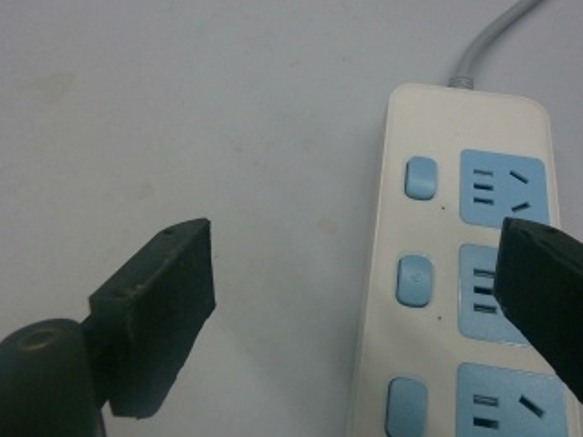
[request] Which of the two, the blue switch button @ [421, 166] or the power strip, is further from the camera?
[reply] blue switch button
